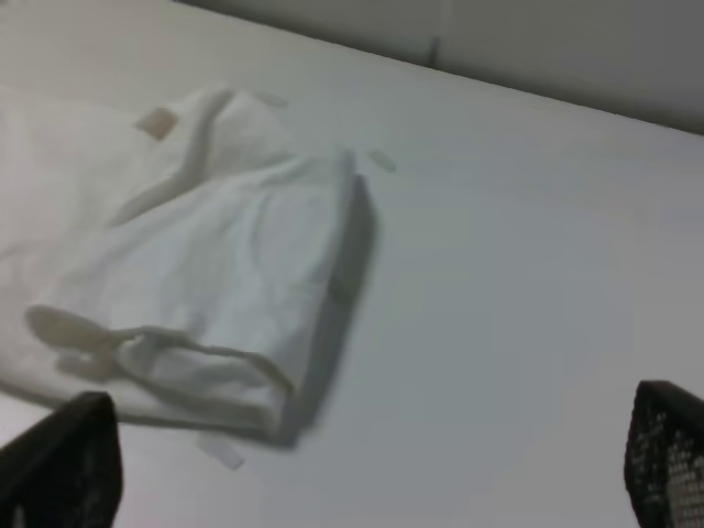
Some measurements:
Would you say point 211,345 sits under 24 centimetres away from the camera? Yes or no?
no
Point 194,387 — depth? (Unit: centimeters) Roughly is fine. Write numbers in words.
thirty-six centimetres
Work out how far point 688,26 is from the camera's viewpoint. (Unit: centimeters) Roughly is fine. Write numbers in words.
fifty-eight centimetres
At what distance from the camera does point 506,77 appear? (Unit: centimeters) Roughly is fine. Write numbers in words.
sixty-seven centimetres
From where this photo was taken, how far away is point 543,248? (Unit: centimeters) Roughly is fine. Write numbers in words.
forty-nine centimetres
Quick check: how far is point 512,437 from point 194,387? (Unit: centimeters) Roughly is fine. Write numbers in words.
eighteen centimetres
